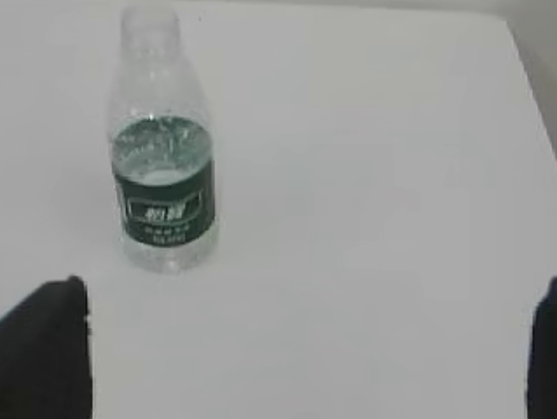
Q: How far does pixel (98, 88) lie from the point of view of this shot? Round it. Answer in a sentence.
A: Measured from the camera, pixel (98, 88) is 66 cm away.
Q: Give a pixel on the bottle, and its distance along the optical axis in cm. It may not be in the frame, in which case answer missing.
A: (163, 149), 47 cm
